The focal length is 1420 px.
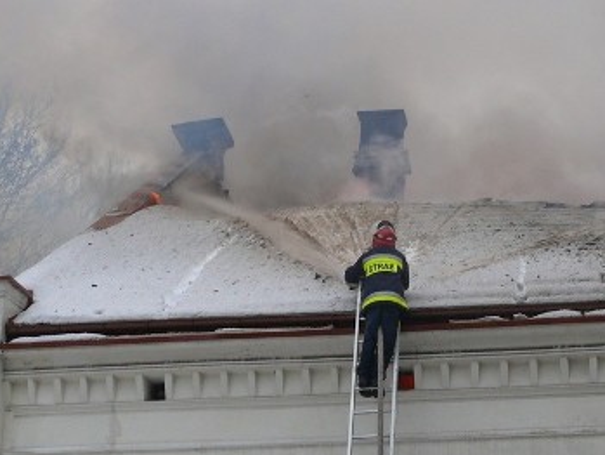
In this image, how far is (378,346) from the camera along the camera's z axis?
1151 centimetres

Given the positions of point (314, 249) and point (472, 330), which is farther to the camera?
point (314, 249)

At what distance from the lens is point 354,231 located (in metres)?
14.5

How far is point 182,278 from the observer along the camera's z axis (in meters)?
13.5

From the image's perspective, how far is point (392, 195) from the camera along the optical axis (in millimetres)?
16979

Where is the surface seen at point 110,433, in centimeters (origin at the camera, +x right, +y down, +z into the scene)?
(-168, 181, 1261)

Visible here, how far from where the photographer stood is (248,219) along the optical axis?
49.2 ft

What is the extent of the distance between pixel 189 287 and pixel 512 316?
3.13 m

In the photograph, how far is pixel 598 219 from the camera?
46.0 ft

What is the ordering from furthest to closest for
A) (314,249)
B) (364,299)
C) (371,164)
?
(371,164)
(314,249)
(364,299)

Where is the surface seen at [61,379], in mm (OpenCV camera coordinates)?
(-2126, 1349, 12779)

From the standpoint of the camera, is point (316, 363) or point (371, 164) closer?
point (316, 363)

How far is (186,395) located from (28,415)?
4.85ft

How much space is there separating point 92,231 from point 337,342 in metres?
3.82

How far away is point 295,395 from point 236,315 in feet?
2.87

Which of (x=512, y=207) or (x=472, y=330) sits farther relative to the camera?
(x=512, y=207)

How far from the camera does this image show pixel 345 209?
1519cm

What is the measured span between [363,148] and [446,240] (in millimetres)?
3802

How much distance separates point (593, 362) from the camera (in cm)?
1175

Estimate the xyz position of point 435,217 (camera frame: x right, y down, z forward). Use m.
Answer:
(1.38, -0.10, 14.58)

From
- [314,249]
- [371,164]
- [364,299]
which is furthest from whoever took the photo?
[371,164]

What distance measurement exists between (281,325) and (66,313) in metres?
2.09

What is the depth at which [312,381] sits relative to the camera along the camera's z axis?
12.2 metres
